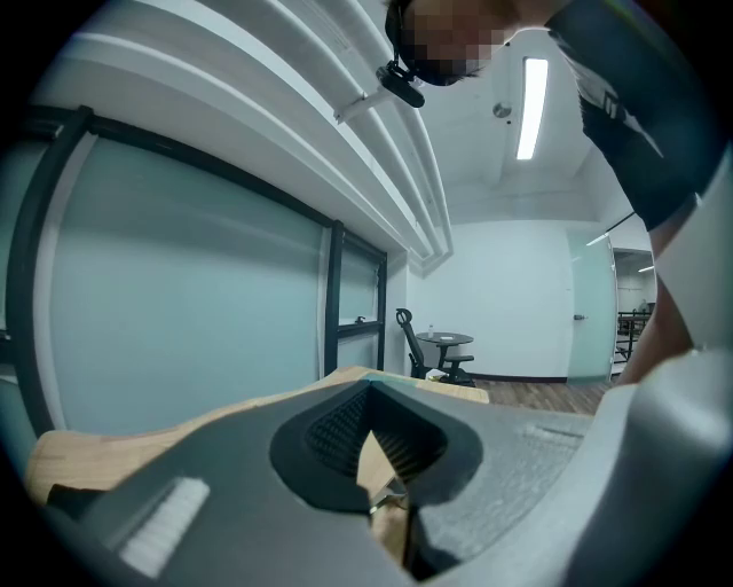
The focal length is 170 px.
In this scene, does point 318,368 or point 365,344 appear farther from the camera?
point 365,344

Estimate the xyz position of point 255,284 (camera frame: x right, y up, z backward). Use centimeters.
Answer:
(-61.7, 5.1, -85.1)

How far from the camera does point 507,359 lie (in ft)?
6.699

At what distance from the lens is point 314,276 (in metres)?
1.230

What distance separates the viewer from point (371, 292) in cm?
193.3

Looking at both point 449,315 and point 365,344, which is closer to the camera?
point 365,344

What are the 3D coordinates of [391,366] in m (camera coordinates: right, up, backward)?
(0.261, -0.844, -1.930)

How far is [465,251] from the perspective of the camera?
2.466m

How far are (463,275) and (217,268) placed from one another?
2.825m

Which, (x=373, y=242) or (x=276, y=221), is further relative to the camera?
(x=373, y=242)

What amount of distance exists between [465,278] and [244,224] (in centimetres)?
271.8

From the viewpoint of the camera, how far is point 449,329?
249.7 centimetres

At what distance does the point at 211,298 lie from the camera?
64.5 centimetres

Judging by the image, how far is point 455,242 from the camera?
8.383 ft

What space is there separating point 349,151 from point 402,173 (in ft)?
1.202

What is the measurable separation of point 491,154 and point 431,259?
1.871m

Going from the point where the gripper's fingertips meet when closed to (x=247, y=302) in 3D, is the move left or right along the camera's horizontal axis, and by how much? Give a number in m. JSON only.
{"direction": "left", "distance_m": 0.648}

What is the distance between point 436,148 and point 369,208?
176.7 centimetres

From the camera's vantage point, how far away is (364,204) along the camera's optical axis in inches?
46.04

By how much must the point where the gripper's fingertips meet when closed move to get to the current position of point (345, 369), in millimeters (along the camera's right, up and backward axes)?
(-146, -392, -858)

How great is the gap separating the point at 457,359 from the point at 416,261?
5.041 feet

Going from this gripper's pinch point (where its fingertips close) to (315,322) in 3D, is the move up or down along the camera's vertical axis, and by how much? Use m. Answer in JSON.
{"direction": "down", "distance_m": 0.157}

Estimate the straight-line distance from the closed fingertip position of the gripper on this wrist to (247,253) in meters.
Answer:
0.989

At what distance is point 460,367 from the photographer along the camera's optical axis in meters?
2.351

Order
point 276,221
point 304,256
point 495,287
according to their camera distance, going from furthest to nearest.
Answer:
1. point 495,287
2. point 304,256
3. point 276,221

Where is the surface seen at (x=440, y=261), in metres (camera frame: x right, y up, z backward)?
(1.153, 0.520, -2.649)

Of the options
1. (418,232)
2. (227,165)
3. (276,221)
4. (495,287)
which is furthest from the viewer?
(495,287)
